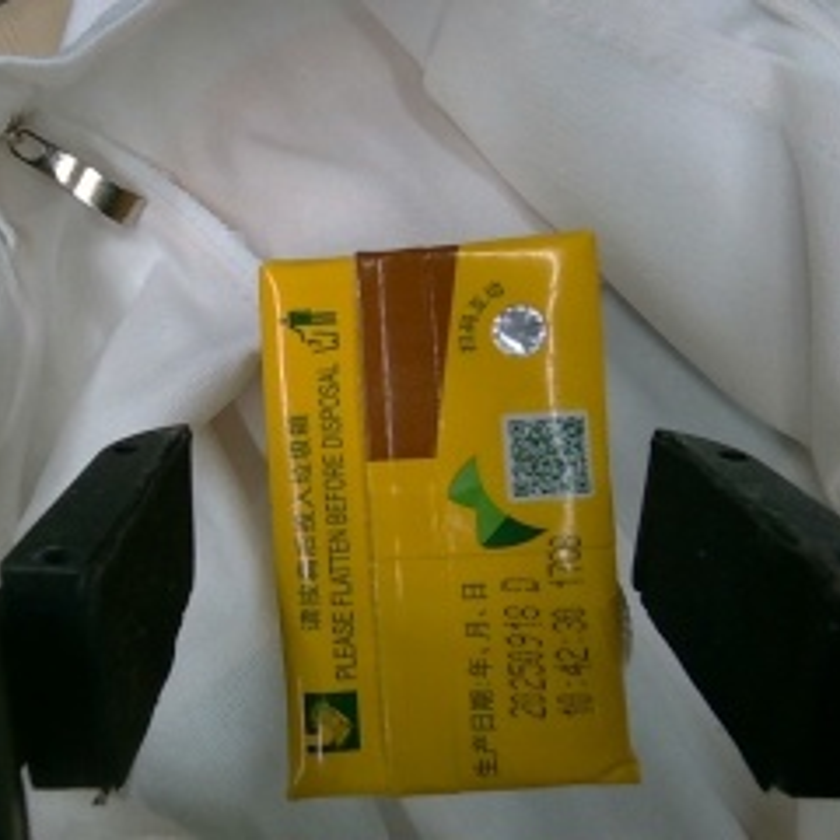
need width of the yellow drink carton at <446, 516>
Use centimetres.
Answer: 3.8cm
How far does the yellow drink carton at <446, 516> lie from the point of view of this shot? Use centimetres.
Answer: 8.6cm
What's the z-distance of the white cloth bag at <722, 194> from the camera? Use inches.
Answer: 6.6in
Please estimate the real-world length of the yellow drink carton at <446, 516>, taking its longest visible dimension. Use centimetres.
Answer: 6.2cm
